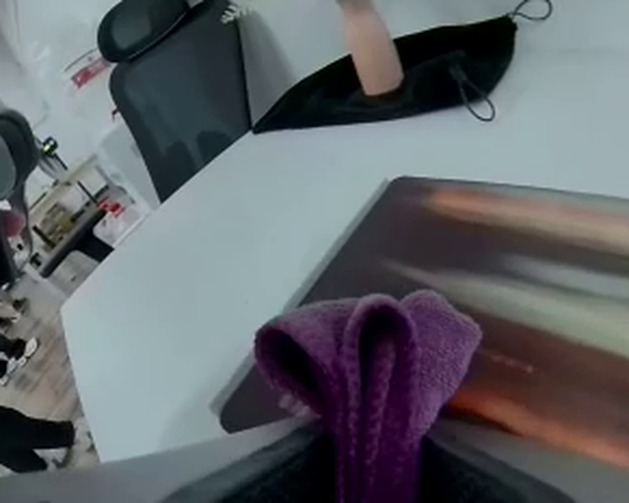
[INFO] camera range gap the spot at x=260, y=152 over the cloth at x=366, y=411: 33.0 centimetres.
[INFO] the spot at x=202, y=72/the spot at x=511, y=37 farther from lens: The spot at x=202, y=72.
[INFO] the spot at x=612, y=247 depth (from camera): 11.9 centimetres.
[INFO] camera-to-spot at x=379, y=501 distance: 8.3 centimetres.
[INFO] how much farther the spot at x=117, y=242 is than the spot at x=288, y=288: 140.7 centimetres.
